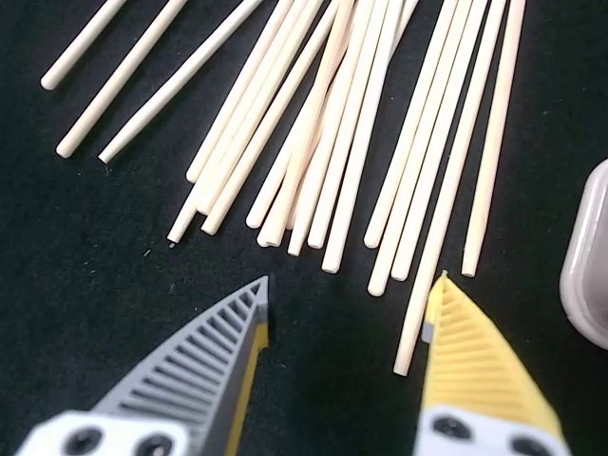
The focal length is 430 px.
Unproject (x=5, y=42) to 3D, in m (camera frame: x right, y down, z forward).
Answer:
(-0.141, -0.088, 0.202)

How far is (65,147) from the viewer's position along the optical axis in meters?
0.182

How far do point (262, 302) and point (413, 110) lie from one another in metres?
0.110

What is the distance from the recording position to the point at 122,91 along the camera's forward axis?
0.631 feet

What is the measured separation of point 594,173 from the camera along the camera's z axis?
17.1 cm

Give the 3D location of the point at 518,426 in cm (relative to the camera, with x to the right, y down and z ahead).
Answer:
(3.5, 3.2, 7.0)

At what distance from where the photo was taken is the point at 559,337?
15.5cm

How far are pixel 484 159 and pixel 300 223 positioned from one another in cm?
8.0

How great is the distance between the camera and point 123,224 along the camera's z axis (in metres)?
0.177

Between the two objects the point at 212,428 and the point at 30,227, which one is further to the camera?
the point at 30,227

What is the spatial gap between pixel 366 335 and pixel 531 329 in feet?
0.196

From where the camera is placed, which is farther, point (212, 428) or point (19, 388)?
point (19, 388)

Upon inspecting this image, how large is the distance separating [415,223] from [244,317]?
8.3 centimetres

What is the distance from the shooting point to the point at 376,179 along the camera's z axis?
6.98 inches

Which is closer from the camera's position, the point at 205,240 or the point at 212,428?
the point at 212,428

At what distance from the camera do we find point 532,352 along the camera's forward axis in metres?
0.154

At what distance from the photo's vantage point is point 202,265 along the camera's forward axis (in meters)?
0.170

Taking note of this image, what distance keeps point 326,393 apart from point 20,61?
0.200 meters

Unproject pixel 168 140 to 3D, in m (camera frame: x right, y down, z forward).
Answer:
(-0.058, -0.038, 0.186)

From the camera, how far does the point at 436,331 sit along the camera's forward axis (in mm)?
105

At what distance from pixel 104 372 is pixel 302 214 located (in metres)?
0.095
